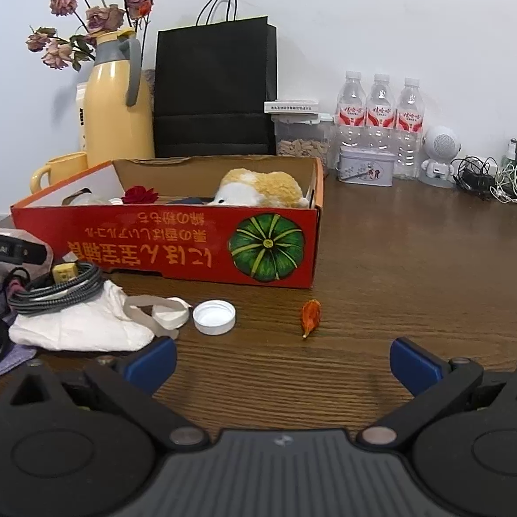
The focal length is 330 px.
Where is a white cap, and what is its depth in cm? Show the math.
Pixel: (213, 317)
Opposite edges: (192, 319), (235, 316)
Apparent size = sqrt((235 - 192)**2 + (319 - 316)**2) = 43 px
True size ~ 3.0 cm
Depth = focal length * true size / apparent size = 330 * 3.0 / 43 = 23.0 cm
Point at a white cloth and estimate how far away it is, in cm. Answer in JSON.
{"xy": [77, 328], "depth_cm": 18.4}
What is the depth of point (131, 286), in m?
0.27
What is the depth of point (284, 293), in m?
0.27
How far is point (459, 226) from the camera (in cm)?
42.4
